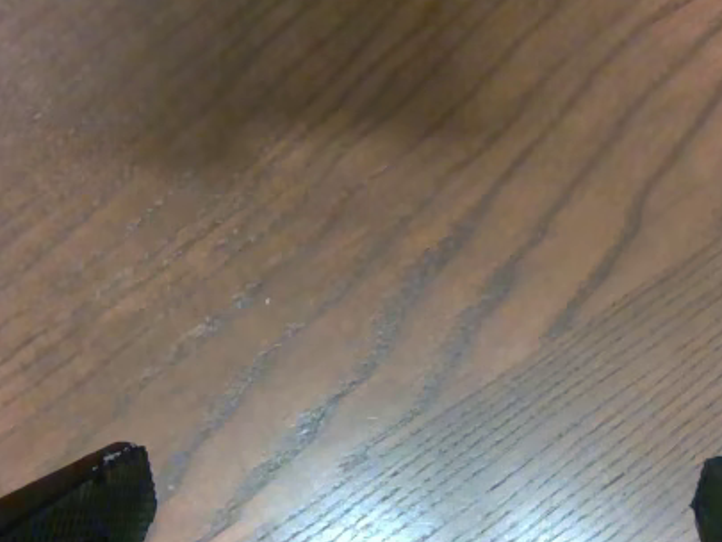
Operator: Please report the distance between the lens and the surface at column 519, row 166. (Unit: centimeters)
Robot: about 17.8 cm
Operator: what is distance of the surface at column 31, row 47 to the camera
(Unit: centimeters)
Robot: about 18.5 cm
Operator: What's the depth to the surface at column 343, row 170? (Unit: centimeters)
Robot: about 18.2 cm
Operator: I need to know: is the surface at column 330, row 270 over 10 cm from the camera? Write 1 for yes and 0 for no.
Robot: 1
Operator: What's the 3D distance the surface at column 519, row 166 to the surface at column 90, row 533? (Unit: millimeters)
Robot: about 146 mm
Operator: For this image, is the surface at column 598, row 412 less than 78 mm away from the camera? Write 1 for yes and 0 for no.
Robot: 0
